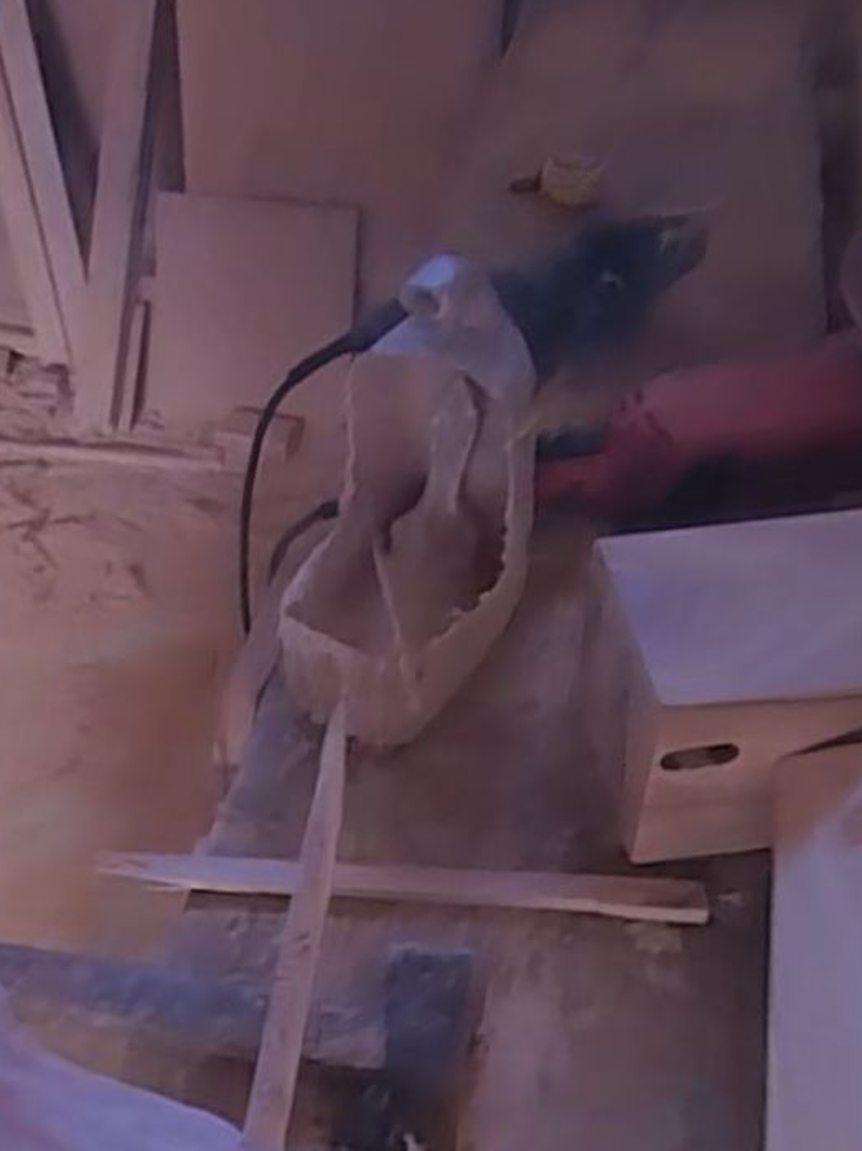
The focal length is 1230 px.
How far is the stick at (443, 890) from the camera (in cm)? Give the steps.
Opposite edges: (102, 867), (710, 902)
Real size ≈ 29.9 cm
Size in the image = √((710 - 102)² + (902 - 867)²) = 609 px
Depth = focal length × real size / size in the image = 1230 × 29.9 / 609 = 60.4 cm
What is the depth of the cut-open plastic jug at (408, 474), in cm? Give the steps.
Opposite edges: (488, 281), (349, 737)
Real size ≈ 25.1 cm
Size in the image = √((488 - 349)² + (737 - 281)²) = 477 px
Depth = focal length × real size / size in the image = 1230 × 25.1 / 477 = 64.7 cm
